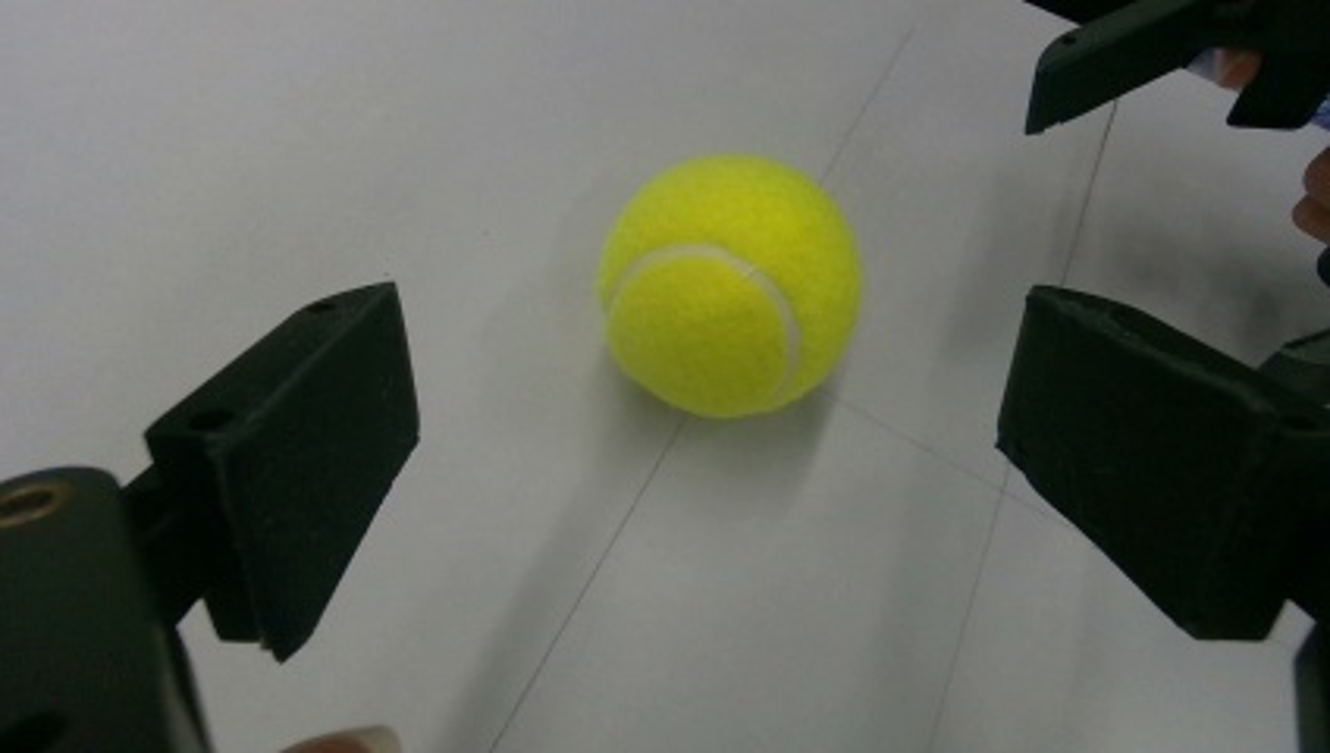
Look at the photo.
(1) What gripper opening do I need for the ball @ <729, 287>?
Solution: 6.2 centimetres
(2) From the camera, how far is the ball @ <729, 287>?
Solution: 14.6 centimetres
